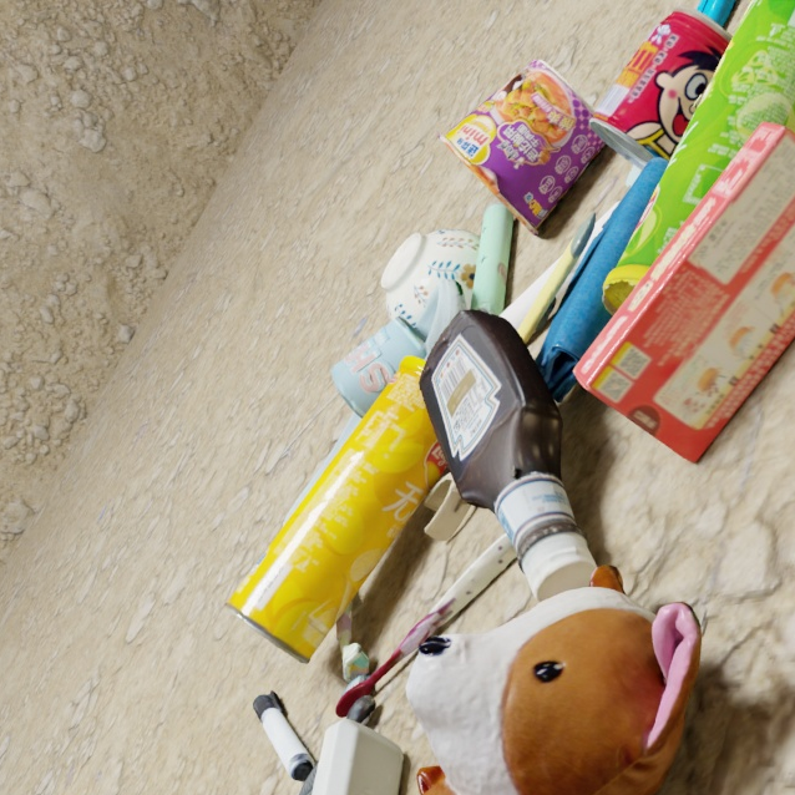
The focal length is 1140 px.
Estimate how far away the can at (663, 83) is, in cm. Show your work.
Opposite edges: (733, 0), (627, 159)
True size across the line of sight ≈ 12.7 cm
Size in the image = √((733 − 627)² + (159 − 0)²) = 191 px
Depth = focal length × true size ÷ size in the image = 1140 × 12.7 ÷ 191 = 75.8 cm
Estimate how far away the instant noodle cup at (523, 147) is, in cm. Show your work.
Opposite edges: (443, 135), (539, 234)
True size across the line of sight ≈ 10.7 cm
Size in the image = √((539 − 443)² + (234 − 135)²) = 138 px
Depth = focal length × true size ÷ size in the image = 1140 × 10.7 ÷ 138 = 88.4 cm
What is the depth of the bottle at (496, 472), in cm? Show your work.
Opposite edges: (457, 316), (559, 594)
True size across the line of sight ≈ 16.7 cm
Size in the image = √((559 − 457)² + (594 − 316)²) = 296 px
Depth = focal length × true size ÷ size in the image = 1140 × 16.7 ÷ 296 = 64.3 cm
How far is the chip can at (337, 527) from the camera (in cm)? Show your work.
Opposite edges: (425, 360), (242, 617)
True size across the line of sight ≈ 21.5 cm
Size in the image = √((425 − 242)² + (617 − 360)²) = 315 px
Depth = focal length × true size ÷ size in the image = 1140 × 21.5 ÷ 315 = 77.8 cm
